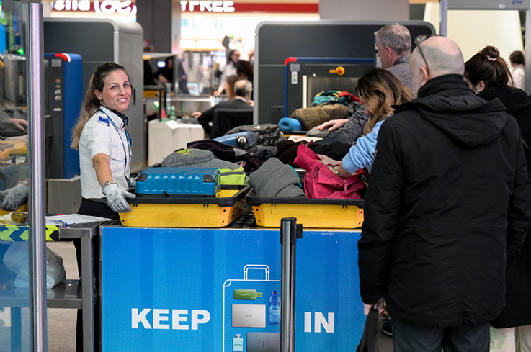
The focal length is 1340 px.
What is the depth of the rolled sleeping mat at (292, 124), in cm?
977.3
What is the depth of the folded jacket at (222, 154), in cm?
690.6
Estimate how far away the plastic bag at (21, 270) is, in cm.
450.0
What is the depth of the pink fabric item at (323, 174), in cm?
543.4
